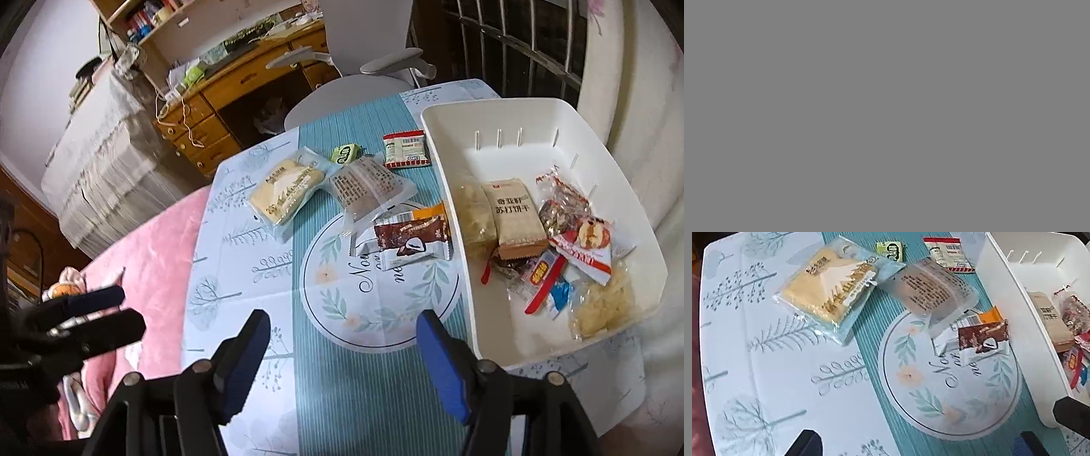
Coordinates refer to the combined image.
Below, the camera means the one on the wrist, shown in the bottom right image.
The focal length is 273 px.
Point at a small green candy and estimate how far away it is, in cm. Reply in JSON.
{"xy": [891, 251], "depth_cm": 41.0}
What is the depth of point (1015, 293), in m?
0.352
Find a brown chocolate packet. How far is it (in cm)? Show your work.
Pixel: (982, 336)
Endpoints: (981, 323), (987, 356)
Size in pixels = √((987 − 981)² + (356 − 323)²) = 34 px
Real size ≈ 4.7 cm
Distance = focal length × real size ÷ size in pixels = 273 × 4.7 ÷ 34 = 37.7 cm
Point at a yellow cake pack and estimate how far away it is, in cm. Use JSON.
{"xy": [828, 290], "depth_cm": 34.5}
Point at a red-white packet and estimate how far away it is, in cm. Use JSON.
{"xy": [949, 253], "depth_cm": 43.9}
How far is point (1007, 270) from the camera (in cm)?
35.6
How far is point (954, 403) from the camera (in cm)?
34.9
